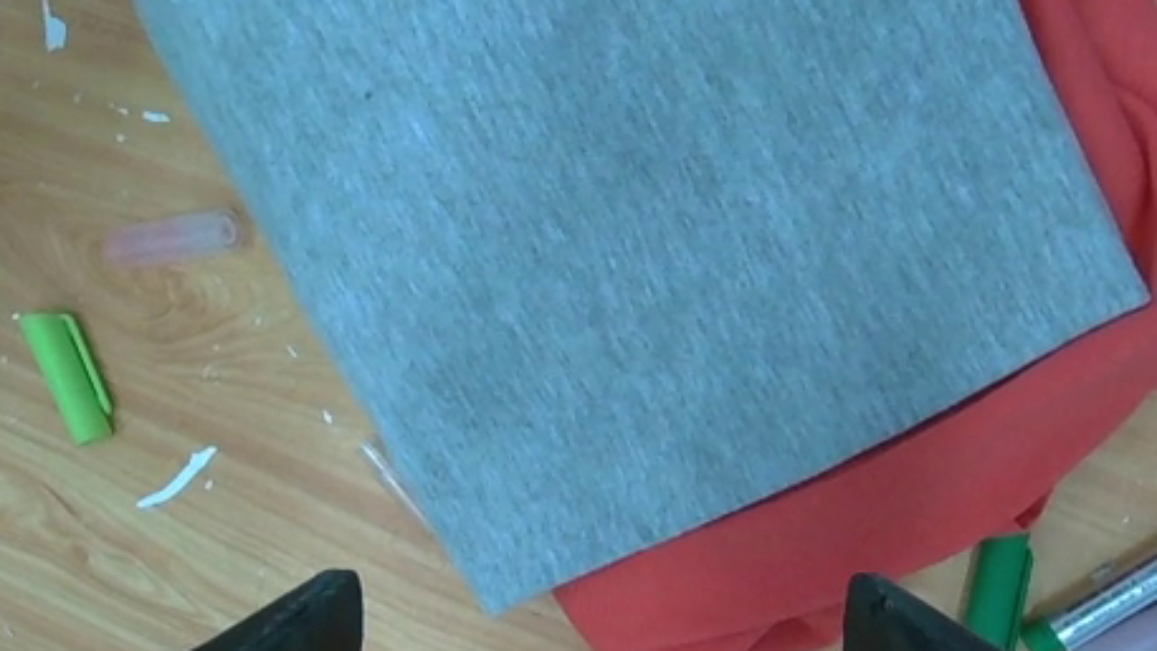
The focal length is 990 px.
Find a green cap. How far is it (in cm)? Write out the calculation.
Pixel: (54, 338)
Edge pixels: (43, 312), (99, 436)
Span in pixels = √((99 − 43)² + (436 − 312)²) = 136 px
Actual span ≈ 4.0 cm
Depth = focal length × actual span / span in pixels = 990 × 4.0 / 136 = 29.1 cm
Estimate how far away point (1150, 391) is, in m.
0.23
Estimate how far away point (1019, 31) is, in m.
0.21
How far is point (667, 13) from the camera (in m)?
0.21
